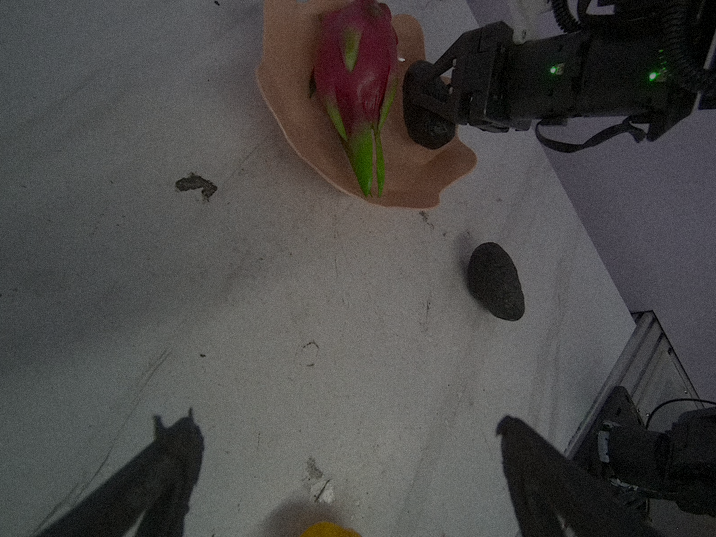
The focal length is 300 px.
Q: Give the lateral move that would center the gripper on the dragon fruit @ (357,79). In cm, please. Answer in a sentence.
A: The off-center distance of the dragon fruit @ (357,79) from the gripper centerline is 0.2 centimeters right.
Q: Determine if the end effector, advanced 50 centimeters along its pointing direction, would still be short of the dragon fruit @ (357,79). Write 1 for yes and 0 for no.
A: 0
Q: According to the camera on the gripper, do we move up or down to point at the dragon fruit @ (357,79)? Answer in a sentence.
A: To point straight at the dragon fruit @ (357,79), the robot's hand shifts in its camera picture up.
